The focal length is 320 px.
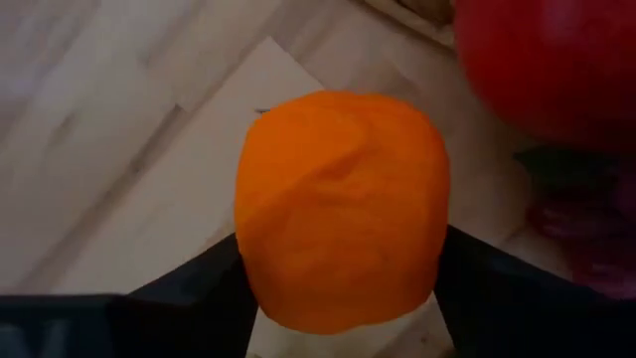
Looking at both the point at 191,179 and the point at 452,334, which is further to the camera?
the point at 191,179

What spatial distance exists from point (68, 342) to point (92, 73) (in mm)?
157

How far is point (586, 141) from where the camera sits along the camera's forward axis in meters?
0.08

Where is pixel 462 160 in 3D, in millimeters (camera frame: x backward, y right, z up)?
(-134, 59, 9)

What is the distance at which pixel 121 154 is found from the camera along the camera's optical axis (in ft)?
0.50

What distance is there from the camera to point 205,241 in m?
0.15

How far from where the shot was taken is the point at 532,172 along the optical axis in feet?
0.38

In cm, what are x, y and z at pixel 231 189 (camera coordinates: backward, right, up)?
(-14.8, -4.1, -0.3)

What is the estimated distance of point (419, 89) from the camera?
13.4cm

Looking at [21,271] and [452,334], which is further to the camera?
[21,271]

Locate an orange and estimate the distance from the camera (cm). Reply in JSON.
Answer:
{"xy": [342, 208], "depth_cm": 7.7}

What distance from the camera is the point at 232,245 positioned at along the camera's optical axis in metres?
0.08

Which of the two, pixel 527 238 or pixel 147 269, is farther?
pixel 147 269

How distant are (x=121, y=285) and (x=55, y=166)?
0.07 m

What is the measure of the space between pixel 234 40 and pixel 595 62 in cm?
12.7

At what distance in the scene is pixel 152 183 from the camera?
5.98 inches

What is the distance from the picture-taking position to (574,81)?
66mm

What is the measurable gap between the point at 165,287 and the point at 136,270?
0.378 ft
